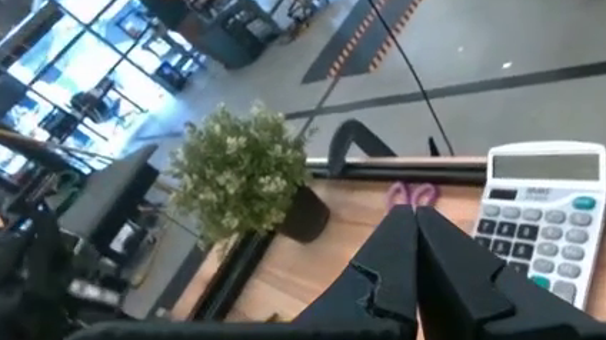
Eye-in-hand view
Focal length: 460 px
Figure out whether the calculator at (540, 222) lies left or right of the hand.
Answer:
Right
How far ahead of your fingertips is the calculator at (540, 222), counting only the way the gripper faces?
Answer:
25.0 cm
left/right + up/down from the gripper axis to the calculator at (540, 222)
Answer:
Right: 13.2 cm, then down: 14.4 cm
